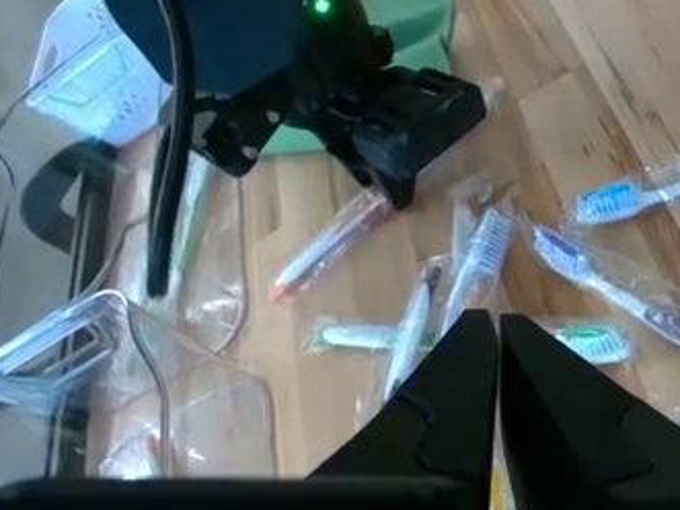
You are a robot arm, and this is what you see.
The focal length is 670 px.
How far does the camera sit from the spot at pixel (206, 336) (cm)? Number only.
45.9
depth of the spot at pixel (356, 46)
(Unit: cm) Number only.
31.7
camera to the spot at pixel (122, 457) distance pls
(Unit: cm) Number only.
45.3
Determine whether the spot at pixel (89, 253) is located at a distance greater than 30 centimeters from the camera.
yes
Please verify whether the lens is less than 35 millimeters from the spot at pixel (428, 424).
no
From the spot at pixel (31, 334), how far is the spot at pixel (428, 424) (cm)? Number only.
35.9
